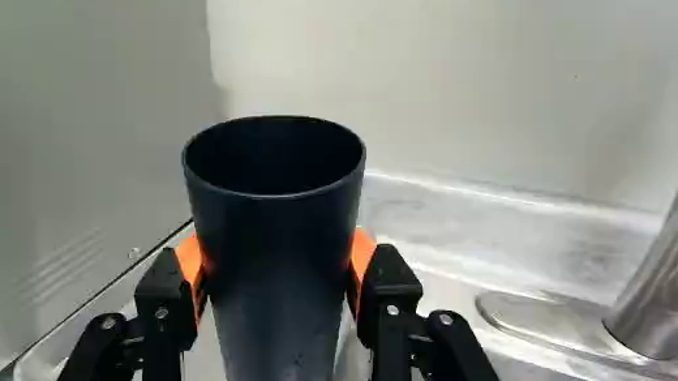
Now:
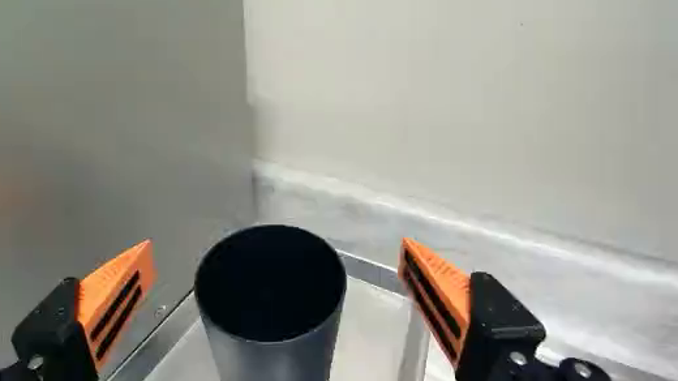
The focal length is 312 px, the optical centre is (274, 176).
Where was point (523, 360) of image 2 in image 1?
on the gripper
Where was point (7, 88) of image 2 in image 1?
[12, 27]
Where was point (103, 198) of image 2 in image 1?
[85, 135]
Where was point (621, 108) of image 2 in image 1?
[509, 66]
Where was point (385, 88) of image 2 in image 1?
[329, 64]
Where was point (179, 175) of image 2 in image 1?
[151, 130]
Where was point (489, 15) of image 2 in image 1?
out of view
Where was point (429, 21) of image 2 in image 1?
[358, 5]
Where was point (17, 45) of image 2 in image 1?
out of view
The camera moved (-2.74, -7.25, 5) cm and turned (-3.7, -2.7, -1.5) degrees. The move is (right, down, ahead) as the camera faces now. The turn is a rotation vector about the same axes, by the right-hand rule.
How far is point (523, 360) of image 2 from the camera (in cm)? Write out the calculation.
In image 1: it moves with the camera, so can't triangulate
Estimated depth ~ 10.1 cm
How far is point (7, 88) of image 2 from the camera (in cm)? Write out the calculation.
In image 1: (12, 27)
Lens distortion: small
With the camera's turn undone = (12, 27) rotated by (3.7, 2.7, 1.5) degrees = (32, 1)
Shift in y = 1 - 88 = -87 px
Pixels from centre = 1 - 176 = -175 px
Depth = (focal length * move down - pixels from centre * move ahead) / shift = (312 * (-7.25) - (-175) * 5) / (-87) = (-2262 - (-875)) / (-87) = -1387 / (-87) = 15.9 cm
